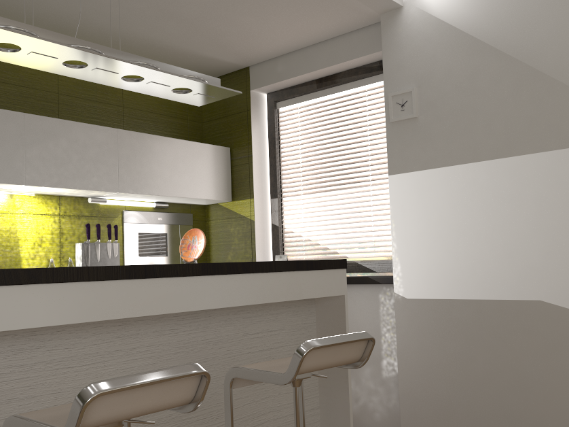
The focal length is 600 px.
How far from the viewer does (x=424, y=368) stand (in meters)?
3.56

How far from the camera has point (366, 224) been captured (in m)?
4.22

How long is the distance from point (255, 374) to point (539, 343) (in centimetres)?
174

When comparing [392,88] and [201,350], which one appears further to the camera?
[392,88]

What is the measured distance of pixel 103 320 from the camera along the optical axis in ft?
7.76

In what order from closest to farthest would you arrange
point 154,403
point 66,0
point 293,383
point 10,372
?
point 154,403 < point 10,372 < point 293,383 < point 66,0

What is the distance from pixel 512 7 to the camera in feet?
10.9

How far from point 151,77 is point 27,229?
166cm

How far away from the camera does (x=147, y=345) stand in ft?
8.25

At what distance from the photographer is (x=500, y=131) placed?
3.33 metres

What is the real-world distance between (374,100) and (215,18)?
33.8ft

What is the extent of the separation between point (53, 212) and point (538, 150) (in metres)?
2.98

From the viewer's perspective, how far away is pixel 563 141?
10.2ft

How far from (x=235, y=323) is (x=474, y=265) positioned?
4.59 ft

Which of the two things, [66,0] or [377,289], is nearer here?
[66,0]

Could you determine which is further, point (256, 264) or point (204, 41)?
point (204, 41)

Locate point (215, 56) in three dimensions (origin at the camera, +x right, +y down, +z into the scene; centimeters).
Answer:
(-51, -116, 447)

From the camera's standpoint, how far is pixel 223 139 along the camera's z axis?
4899 millimetres

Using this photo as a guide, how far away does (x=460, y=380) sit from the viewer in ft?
11.2

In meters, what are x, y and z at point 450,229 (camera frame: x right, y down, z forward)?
(0.95, 0.09, 3.49)

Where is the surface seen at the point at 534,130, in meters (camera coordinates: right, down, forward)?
(1.31, -0.44, 3.21)

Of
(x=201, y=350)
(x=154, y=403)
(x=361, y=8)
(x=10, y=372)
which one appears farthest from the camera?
(x=361, y=8)

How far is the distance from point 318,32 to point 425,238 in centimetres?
158
